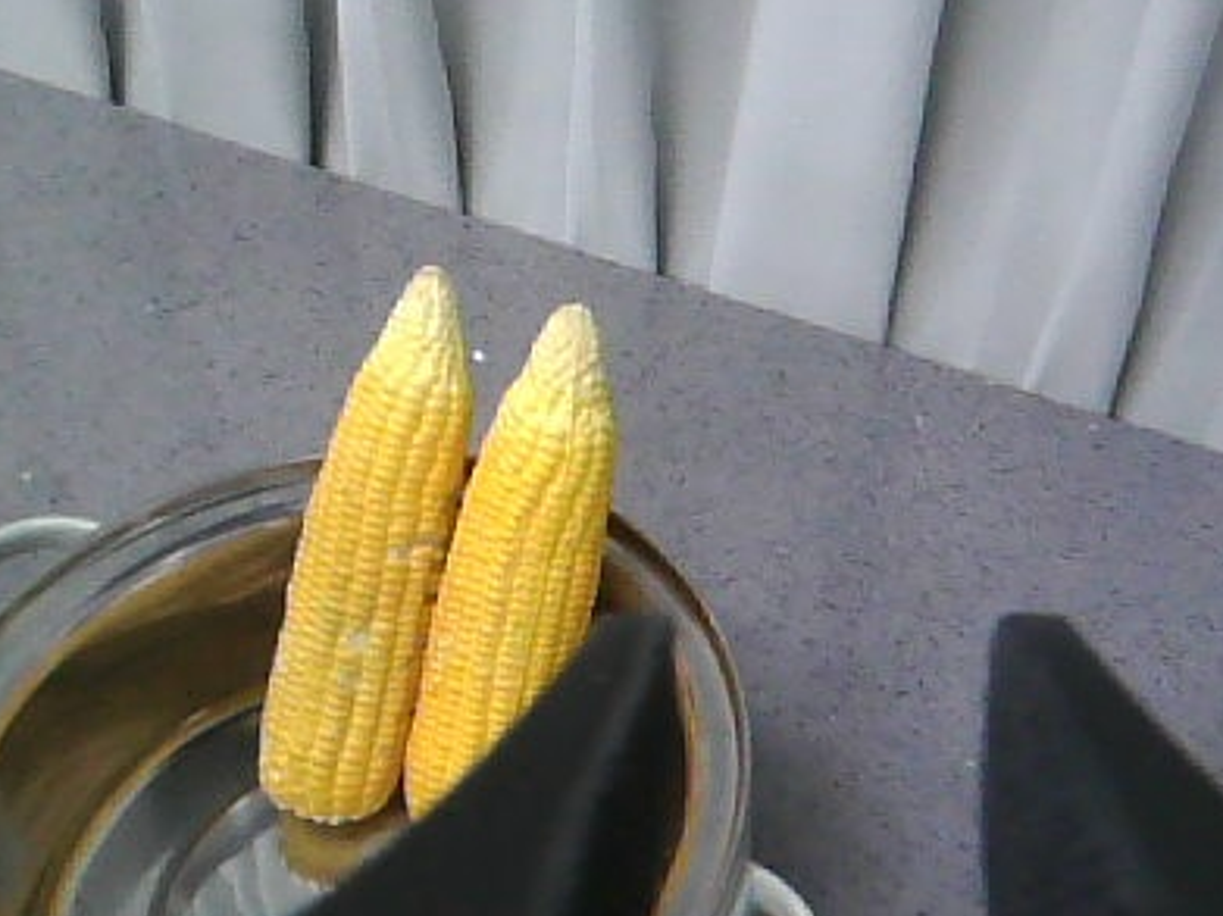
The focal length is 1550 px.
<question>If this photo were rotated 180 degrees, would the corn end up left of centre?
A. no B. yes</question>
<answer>A. no</answer>
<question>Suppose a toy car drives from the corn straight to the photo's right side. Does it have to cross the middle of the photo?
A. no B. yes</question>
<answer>B. yes</answer>
